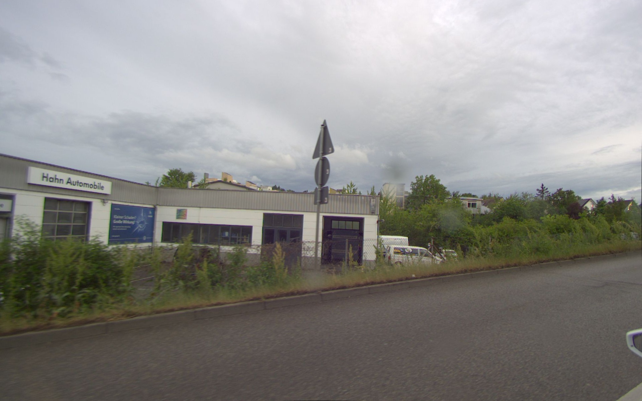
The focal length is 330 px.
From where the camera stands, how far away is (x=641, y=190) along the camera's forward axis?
40.0m

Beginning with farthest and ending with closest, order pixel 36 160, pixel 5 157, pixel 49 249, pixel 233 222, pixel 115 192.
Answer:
pixel 233 222 > pixel 115 192 > pixel 36 160 > pixel 5 157 > pixel 49 249

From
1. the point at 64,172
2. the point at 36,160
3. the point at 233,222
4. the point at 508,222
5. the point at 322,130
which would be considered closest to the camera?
the point at 322,130

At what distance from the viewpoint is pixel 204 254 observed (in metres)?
6.40

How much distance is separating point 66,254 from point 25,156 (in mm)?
14680

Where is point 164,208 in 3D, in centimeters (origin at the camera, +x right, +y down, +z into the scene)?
(-1243, 44, 2569)

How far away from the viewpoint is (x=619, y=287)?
21.0ft

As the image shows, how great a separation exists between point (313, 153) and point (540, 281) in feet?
17.9

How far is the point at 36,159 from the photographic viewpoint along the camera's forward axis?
16.0 metres

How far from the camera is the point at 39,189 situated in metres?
16.3

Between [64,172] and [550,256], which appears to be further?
[64,172]

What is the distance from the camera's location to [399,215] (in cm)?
4533

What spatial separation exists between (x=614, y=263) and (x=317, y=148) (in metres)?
9.35

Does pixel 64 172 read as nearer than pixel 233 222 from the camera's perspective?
Yes

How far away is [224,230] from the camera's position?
998 inches

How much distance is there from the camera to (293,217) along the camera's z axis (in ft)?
81.7

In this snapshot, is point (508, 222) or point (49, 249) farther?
point (508, 222)

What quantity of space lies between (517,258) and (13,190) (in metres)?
20.4

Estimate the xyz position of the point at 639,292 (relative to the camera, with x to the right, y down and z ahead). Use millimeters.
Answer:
(5759, 1578, 6007)

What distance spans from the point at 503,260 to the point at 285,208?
18.0 m

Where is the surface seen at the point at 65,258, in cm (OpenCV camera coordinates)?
(-388, 80, 495)

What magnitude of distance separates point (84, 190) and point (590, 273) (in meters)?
23.1

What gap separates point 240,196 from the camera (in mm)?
25215
